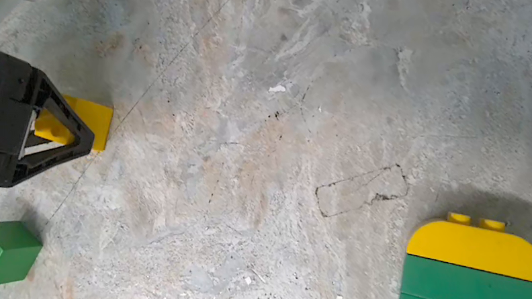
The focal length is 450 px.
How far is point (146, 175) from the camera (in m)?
0.334
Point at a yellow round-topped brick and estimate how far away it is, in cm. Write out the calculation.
Location: (452, 240)
Edge pixels: (475, 268), (486, 220)
Span in pixels = √((486 − 475)² + (268 − 220)²) = 49 px
True span ≈ 2.5 cm
Distance = focal length × true span / span in pixels = 450 × 2.5 / 49 = 23.0 cm
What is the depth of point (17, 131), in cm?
24.8
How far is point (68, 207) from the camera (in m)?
0.355
